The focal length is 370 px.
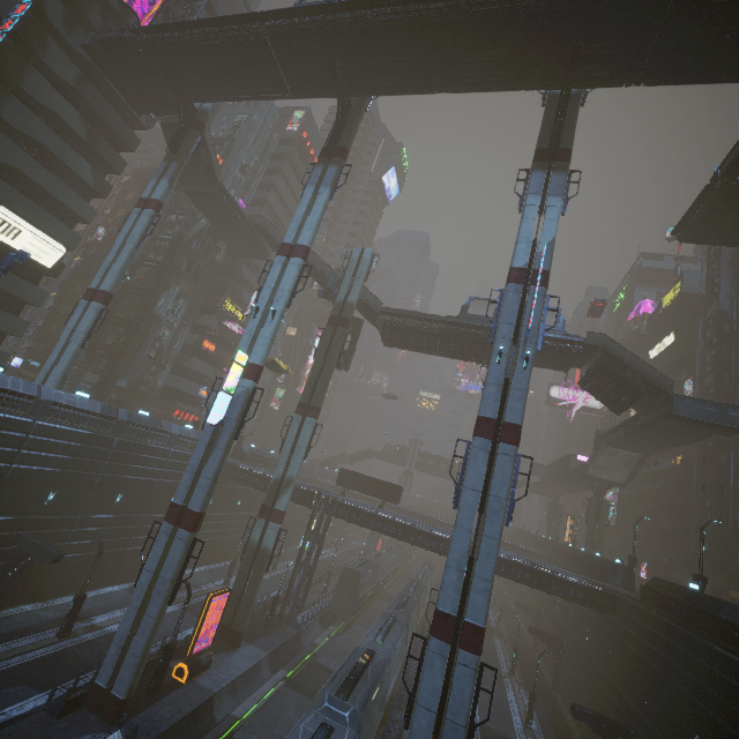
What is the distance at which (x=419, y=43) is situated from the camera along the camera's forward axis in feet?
77.7

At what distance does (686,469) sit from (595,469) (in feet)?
34.3

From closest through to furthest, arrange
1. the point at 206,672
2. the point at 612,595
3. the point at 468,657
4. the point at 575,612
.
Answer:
the point at 468,657 < the point at 206,672 < the point at 612,595 < the point at 575,612

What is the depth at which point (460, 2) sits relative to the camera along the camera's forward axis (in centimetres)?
2148

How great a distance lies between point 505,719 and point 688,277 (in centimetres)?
6094

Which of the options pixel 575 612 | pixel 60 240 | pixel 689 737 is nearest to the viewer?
pixel 689 737

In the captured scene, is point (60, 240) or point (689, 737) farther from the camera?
point (60, 240)

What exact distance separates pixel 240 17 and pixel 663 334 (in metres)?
66.4

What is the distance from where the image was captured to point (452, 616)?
16141 millimetres

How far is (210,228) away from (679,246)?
2898 inches

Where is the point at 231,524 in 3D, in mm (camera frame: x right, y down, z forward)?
(-17096, 19242, 45781)

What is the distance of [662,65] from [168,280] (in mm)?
48049

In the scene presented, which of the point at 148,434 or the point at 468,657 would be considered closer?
the point at 468,657

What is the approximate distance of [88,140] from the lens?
1313 inches

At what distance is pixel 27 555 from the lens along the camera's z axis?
23.3m

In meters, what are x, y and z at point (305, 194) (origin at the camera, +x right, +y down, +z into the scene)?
(-4.74, -12.94, 27.33)

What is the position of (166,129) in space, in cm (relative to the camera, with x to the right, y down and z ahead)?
(-2046, -2419, 3731)

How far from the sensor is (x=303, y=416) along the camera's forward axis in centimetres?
3275

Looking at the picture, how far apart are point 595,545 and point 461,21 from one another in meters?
57.0

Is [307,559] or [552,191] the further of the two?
[307,559]

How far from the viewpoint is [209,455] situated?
22391mm

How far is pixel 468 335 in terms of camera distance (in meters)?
33.7

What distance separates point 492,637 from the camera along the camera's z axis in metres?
49.1
